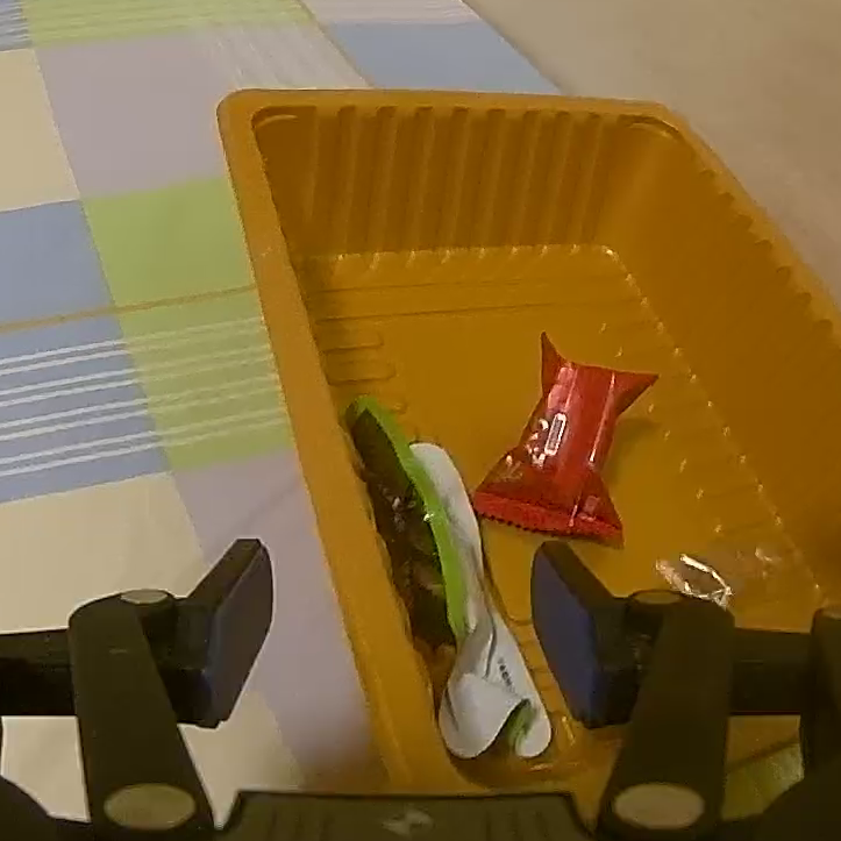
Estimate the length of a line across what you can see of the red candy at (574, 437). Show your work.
Physical span ≈ 5.8 cm
Edge pixels: (541, 531), (600, 367)
Apparent span = √((600 - 541)² + (531 - 367)²) = 174 px
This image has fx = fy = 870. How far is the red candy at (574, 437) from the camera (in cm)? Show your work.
Distance from the camera = focal length · physical span / apparent span = 870 · 5.8 / 174 = 29.0 cm
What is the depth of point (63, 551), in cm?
25.1
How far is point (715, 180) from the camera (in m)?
0.356
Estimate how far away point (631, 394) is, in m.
0.294
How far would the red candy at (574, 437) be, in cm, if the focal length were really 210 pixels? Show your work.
Distance from the camera = focal length · physical span / apparent span = 210 · 5.8 / 174 = 7.0 cm
